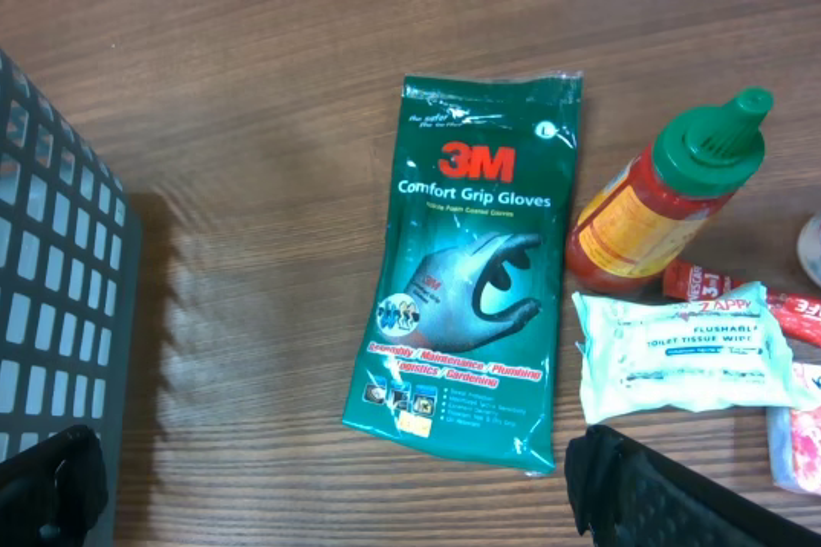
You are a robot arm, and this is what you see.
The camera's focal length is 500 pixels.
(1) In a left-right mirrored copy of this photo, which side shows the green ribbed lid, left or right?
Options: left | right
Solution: left
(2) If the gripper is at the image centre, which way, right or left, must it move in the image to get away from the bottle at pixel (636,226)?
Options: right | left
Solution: left
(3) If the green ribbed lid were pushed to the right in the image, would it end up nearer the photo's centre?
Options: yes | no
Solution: no
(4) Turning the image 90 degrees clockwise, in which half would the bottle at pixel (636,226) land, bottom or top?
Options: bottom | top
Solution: bottom
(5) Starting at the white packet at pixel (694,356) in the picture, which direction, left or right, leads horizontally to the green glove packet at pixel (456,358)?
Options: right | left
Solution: left
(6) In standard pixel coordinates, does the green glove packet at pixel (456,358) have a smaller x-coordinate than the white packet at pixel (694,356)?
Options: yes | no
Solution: yes
